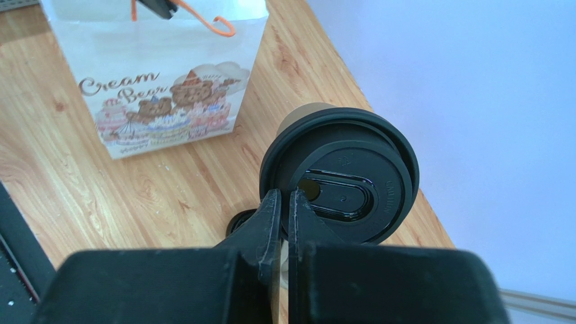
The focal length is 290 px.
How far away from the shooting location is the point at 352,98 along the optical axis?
71.4 centimetres

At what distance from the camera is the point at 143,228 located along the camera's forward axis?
0.49m

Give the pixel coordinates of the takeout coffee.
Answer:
(297, 118)

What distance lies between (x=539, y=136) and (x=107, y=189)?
0.72 meters

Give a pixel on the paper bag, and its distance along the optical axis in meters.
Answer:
(162, 74), 0.345 meters

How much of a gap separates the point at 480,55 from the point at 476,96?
74mm

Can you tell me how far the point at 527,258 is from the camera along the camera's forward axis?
23.23 inches

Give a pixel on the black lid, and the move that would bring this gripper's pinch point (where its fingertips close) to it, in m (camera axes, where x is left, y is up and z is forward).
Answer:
(345, 176), offset (-0.032, 0.009, -0.003)

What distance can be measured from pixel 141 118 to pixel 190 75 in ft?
0.34

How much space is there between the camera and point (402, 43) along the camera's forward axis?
0.58 meters

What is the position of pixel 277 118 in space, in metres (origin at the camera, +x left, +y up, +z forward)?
(0.015, 0.092, 0.627)

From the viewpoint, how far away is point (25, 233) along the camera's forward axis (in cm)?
43.3

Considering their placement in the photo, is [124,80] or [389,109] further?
[389,109]

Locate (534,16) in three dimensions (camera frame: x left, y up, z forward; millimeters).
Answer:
(-356, 206, 410)

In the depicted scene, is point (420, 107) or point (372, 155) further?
point (420, 107)

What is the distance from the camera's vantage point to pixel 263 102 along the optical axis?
2.042 ft

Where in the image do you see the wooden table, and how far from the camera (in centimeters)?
(88, 189), 47.0 centimeters

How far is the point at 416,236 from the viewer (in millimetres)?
693

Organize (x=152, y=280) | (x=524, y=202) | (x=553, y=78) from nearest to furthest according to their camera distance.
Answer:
(x=152, y=280) → (x=553, y=78) → (x=524, y=202)

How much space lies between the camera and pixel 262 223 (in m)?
0.09

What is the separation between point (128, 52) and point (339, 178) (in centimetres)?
27.2
